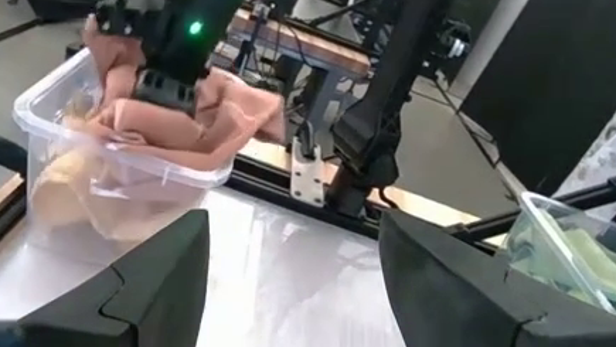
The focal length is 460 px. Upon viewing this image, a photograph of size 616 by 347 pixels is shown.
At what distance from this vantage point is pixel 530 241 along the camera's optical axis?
23.77 inches

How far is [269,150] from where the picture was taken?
2.507ft

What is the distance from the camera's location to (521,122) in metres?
3.91

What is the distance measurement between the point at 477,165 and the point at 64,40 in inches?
127.44

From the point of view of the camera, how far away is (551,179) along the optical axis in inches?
134.28

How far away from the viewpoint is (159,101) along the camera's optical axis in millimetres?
367

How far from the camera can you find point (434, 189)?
10.211ft

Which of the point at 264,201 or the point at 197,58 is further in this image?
the point at 264,201

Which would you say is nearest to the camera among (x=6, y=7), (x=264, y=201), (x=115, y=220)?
(x=115, y=220)

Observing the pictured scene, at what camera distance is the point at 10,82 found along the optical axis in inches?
88.52

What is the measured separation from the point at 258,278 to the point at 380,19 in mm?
1526

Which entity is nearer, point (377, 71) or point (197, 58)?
point (197, 58)

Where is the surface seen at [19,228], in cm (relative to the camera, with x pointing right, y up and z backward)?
(-29.4, -5.7, -43.8)

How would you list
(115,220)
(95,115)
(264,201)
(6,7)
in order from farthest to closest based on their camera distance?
(6,7) → (264,201) → (115,220) → (95,115)

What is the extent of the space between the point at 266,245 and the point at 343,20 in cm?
168.8

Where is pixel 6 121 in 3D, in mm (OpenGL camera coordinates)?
(-1410, 242, -1987)

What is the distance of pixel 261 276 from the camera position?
1.726 ft

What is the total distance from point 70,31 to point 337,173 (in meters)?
3.09

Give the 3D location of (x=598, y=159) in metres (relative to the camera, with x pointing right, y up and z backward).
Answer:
(1.743, 0.090, -2.960)

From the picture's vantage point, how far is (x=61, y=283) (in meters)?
0.41

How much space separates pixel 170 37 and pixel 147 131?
0.08 metres

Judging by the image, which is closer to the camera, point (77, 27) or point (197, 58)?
point (197, 58)

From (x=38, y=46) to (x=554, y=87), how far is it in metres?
3.70
